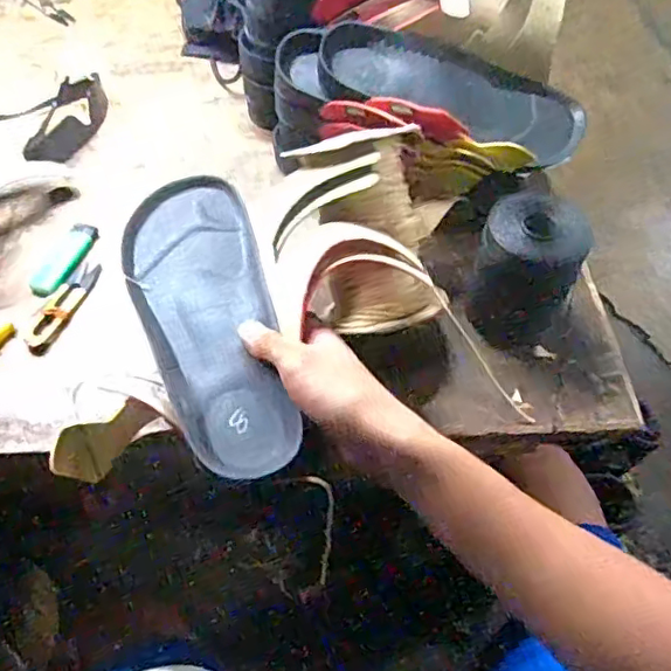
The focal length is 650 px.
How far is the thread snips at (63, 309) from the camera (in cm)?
56.1
